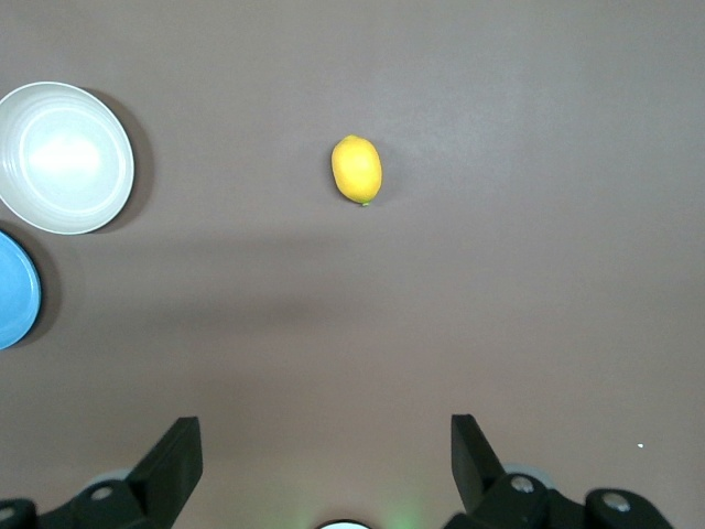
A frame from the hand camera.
Q1. Find the true width of the lemon @ (357, 169).
A1. It measures about 0.066 meters.

